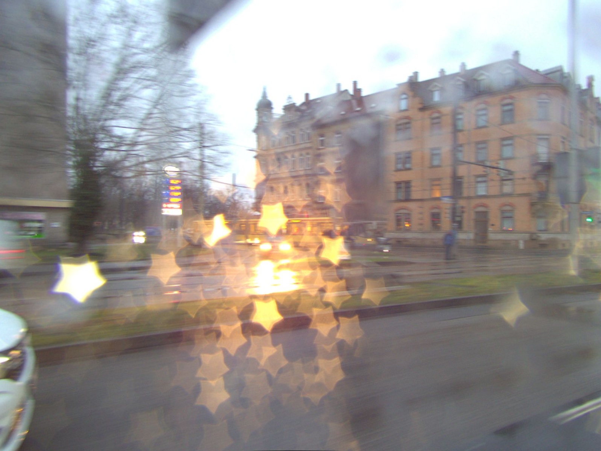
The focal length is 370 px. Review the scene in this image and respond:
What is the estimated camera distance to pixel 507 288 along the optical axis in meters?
8.34

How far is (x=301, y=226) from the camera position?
3899 cm

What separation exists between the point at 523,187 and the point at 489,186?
9.60 ft

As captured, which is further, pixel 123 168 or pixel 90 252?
pixel 123 168

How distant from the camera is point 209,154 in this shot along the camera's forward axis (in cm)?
2052

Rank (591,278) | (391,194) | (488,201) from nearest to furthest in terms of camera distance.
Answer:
(591,278) → (488,201) → (391,194)

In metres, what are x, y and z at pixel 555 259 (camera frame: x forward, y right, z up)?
(11.43, 7.85, -1.02)

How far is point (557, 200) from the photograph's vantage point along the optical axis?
1175 centimetres

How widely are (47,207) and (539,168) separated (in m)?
47.3

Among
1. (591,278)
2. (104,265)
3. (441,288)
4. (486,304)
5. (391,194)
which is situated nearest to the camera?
(486,304)

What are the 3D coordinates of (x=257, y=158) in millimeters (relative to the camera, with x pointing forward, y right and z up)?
(57771, -6649, 10134)

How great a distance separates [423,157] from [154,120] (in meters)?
40.4

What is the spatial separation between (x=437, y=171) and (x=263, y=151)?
27446 millimetres

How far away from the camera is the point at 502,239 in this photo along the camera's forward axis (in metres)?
37.0

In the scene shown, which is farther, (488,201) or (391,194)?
(391,194)

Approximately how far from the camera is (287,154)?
5523cm

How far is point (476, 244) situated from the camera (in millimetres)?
37118

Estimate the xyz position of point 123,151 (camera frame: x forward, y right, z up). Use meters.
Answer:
(22.16, -10.62, 4.29)

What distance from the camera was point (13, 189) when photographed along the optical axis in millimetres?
33209

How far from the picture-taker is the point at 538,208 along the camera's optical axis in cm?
3627

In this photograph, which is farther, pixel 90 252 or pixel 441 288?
pixel 90 252

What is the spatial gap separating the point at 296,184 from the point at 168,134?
160 ft

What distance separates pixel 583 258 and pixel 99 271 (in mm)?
21183
